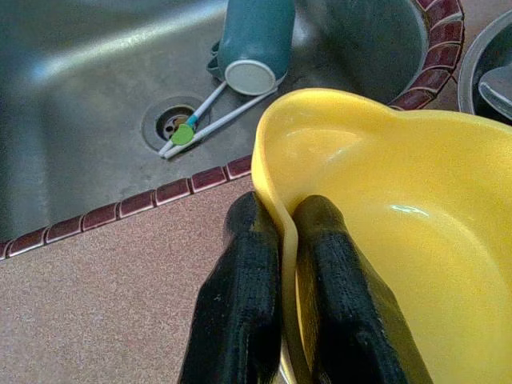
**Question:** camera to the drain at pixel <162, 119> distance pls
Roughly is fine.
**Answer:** 39 centimetres from the camera.

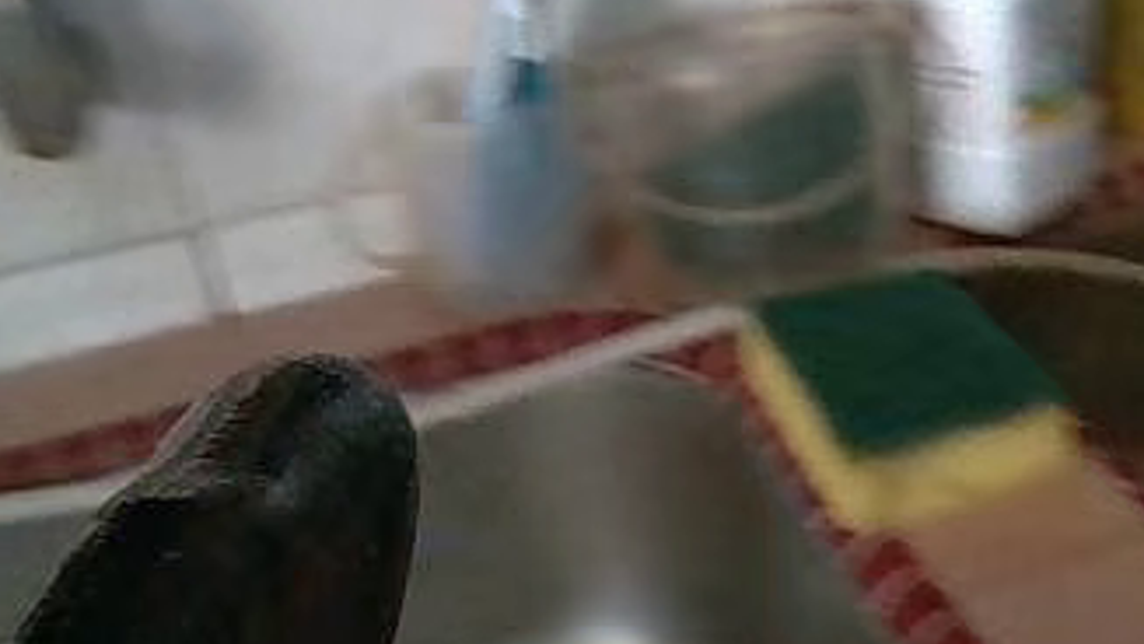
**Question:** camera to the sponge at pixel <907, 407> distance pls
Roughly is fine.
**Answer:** 40 centimetres from the camera.

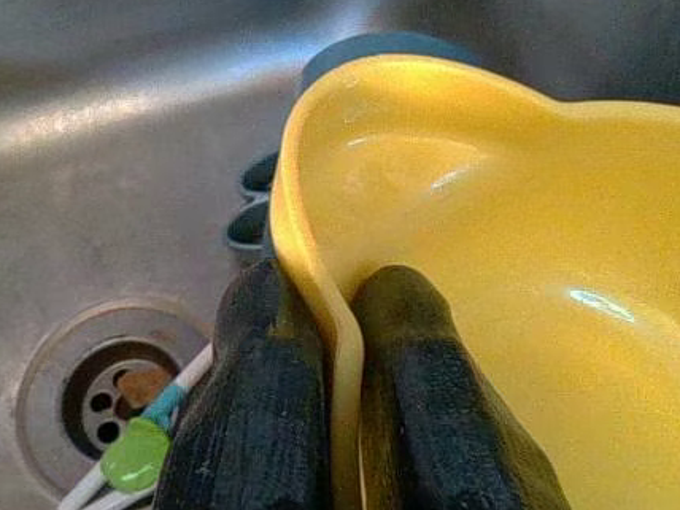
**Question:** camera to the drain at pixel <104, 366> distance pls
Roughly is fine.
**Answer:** 27 centimetres from the camera.

